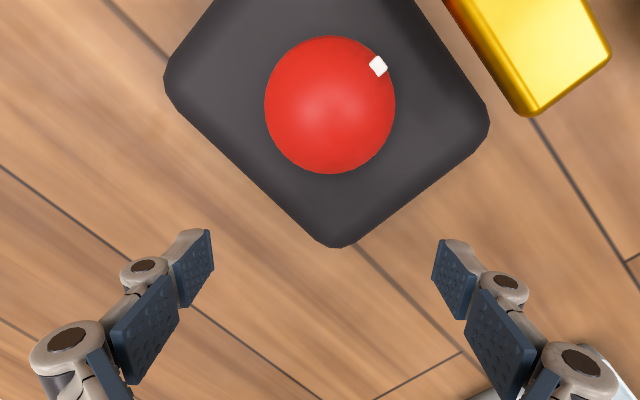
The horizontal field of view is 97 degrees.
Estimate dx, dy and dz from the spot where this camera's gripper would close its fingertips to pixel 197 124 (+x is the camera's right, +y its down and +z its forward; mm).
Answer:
(-58, -60, -6)

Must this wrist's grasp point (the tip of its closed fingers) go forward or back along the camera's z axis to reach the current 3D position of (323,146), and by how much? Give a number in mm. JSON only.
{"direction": "back", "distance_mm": 33}

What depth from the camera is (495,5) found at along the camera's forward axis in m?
0.08

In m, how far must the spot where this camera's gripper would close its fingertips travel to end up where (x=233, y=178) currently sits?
0.08

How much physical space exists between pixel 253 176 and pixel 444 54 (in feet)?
0.33

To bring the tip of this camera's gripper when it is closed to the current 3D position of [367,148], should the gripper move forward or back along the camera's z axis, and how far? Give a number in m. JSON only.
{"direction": "back", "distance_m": 0.027}

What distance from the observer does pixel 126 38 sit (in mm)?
154

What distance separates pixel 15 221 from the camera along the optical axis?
0.651 ft

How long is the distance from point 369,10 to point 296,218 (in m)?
0.10

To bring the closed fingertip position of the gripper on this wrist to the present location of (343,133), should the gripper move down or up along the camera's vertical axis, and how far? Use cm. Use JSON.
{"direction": "up", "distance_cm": 4.9}

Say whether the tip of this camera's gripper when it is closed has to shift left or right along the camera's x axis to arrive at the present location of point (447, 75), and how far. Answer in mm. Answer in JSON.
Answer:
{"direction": "right", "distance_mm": 51}

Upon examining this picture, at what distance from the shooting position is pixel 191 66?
0.387ft

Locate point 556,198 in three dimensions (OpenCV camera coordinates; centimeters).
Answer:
(15.2, -0.1, 18.3)

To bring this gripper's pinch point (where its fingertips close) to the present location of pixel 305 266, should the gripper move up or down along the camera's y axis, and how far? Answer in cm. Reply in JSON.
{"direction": "down", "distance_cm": 2.3}

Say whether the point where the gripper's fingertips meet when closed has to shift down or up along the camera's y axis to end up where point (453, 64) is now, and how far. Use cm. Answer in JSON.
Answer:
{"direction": "up", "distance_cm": 8.3}

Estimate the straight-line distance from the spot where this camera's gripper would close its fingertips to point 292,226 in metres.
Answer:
0.06

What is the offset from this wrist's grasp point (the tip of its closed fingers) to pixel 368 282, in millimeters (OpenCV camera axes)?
(34, 36, 74)

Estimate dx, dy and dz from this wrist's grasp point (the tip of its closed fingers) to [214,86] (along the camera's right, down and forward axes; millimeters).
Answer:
(-46, -73, -18)

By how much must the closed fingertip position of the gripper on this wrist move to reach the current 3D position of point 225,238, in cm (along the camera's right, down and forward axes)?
(-6.8, 0.1, 6.2)

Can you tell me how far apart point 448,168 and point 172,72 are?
13.1cm
